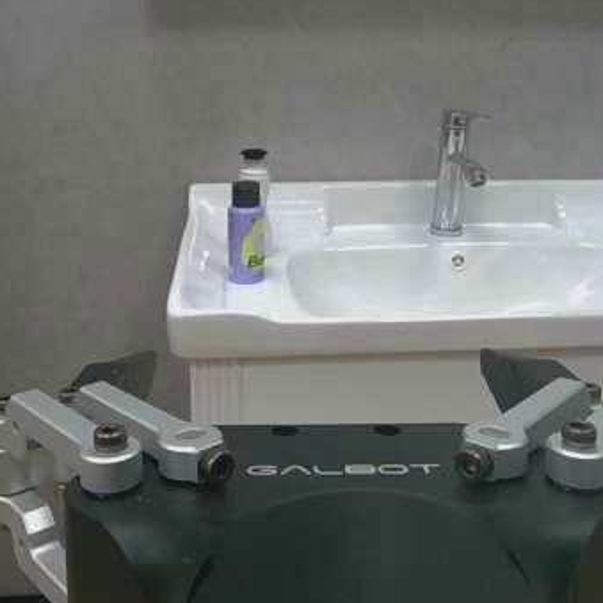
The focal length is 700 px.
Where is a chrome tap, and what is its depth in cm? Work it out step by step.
Location: (461, 168)
Opposite edges: (454, 235), (468, 110)
Size in pixels = sqrt((468 - 454)**2 + (235 - 110)**2) = 126 px
Actual size ~ 17.7 cm
Depth = focal length * actual size / size in pixels = 700 * 17.7 / 126 = 98.3 cm
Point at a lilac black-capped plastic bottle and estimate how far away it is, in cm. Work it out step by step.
Location: (248, 216)
Opposite edges: (246, 180), (246, 283)
Size in pixels = 283 - 180 = 103 px
Actual size ~ 11.4 cm
Depth = focal length * actual size / size in pixels = 700 * 11.4 / 103 = 77.5 cm
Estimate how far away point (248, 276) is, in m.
0.779
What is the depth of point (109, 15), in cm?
92.7
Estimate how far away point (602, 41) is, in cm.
99.3
